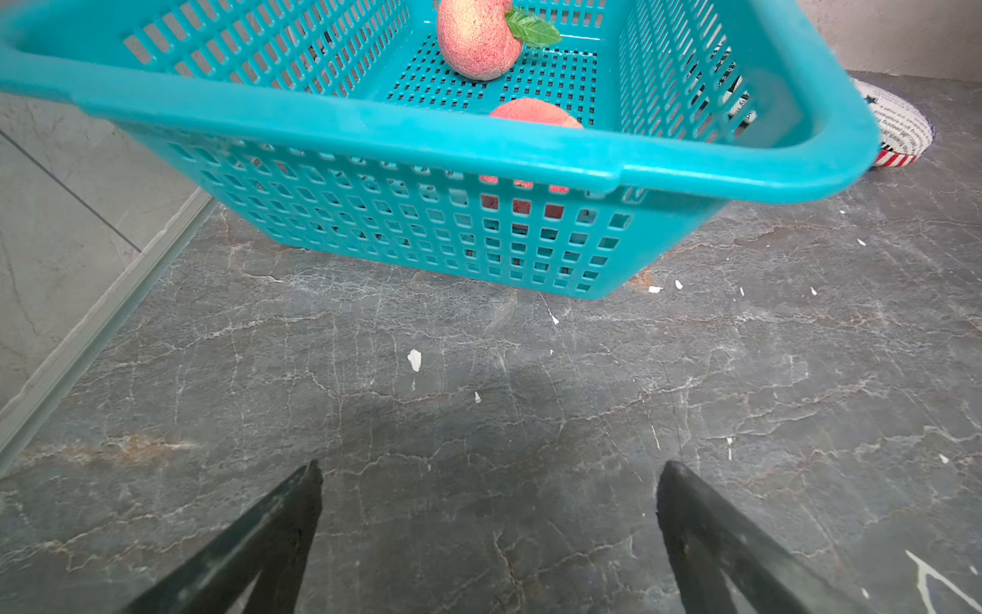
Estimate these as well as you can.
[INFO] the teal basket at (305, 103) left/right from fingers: 2 inches left.
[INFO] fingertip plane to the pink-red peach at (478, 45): 10 inches.
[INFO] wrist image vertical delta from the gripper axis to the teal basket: 3 inches up.
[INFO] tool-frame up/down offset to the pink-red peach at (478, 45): 5 inches up.
